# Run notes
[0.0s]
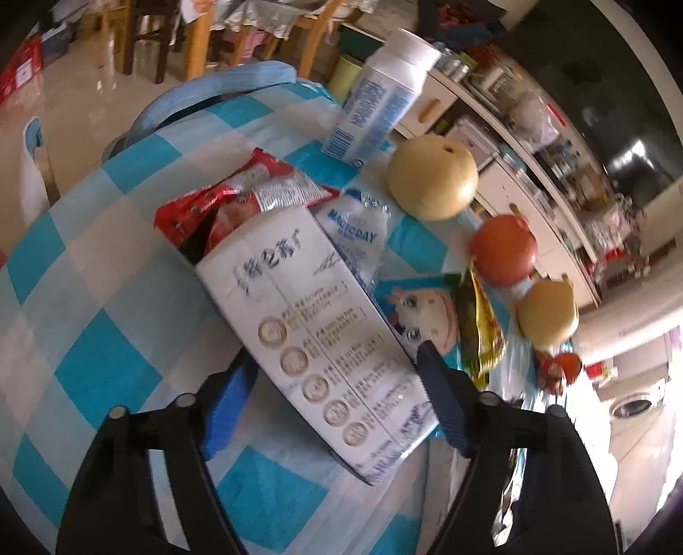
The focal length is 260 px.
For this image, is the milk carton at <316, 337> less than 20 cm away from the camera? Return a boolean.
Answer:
True
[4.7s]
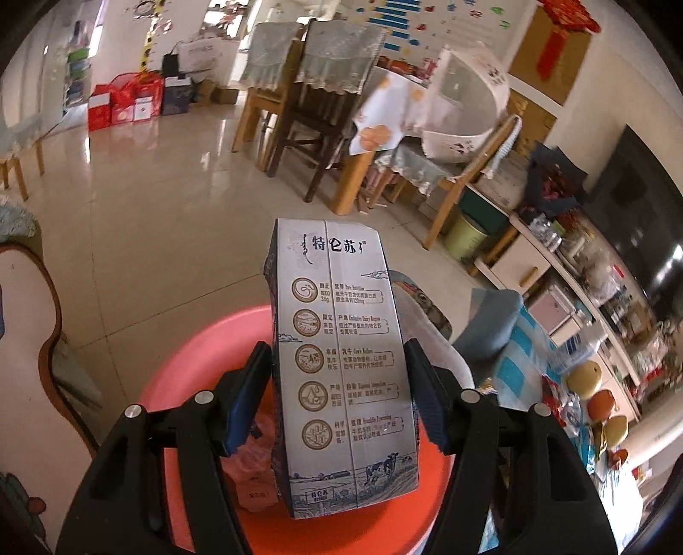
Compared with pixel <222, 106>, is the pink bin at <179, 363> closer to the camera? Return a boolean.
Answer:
True
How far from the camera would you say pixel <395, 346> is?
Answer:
10.6 cm.
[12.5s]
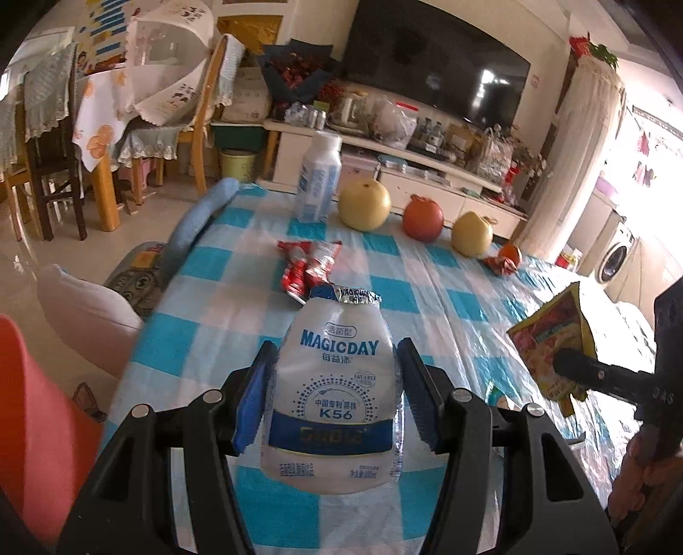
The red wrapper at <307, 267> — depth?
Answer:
26.5 cm.
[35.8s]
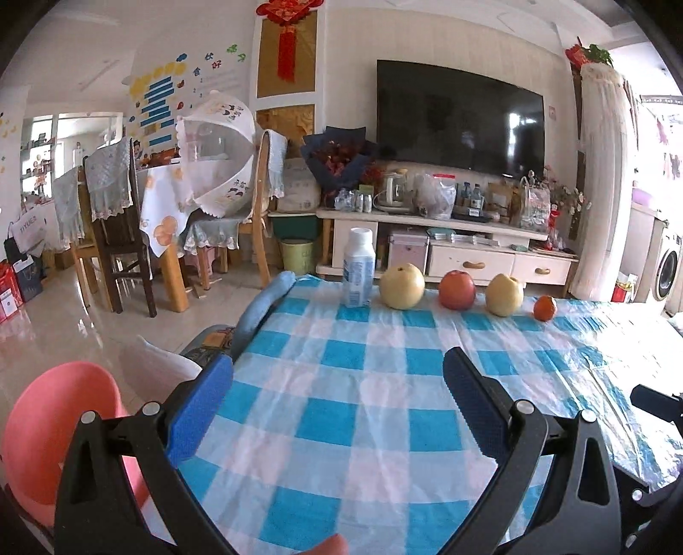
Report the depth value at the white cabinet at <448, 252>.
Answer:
138.9 cm.
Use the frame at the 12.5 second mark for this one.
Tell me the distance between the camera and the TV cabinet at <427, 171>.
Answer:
139.3 cm.
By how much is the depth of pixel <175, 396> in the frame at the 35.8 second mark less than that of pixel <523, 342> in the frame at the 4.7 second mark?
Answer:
30.7 cm.
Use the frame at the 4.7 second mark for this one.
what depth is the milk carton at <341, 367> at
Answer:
9.5 cm.
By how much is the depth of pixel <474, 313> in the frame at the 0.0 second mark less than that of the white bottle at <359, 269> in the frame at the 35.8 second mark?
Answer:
28.5 cm.
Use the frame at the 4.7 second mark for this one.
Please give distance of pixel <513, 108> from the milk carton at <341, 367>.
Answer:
183.2 cm.
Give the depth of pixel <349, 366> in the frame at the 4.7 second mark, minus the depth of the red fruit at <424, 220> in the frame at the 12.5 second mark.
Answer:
-31.0 cm.
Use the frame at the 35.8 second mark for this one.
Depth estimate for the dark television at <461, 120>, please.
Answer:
130.8 cm.
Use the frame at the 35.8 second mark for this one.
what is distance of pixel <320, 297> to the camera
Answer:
49.7 cm.
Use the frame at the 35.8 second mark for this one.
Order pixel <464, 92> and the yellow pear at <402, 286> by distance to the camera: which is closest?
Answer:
The yellow pear at <402, 286>.
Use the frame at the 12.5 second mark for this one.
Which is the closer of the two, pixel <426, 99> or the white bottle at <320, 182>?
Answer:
The white bottle at <320, 182>.
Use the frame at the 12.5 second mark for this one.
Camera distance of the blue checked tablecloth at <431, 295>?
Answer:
32.1 cm.
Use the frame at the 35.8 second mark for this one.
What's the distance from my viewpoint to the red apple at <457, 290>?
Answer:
43.6 cm.
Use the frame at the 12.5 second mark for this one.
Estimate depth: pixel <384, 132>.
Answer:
119.9 cm.
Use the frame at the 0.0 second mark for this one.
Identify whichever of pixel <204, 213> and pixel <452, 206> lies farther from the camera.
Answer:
Pixel <452, 206>.
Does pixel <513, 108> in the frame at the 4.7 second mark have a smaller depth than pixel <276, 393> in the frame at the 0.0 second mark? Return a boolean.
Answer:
False
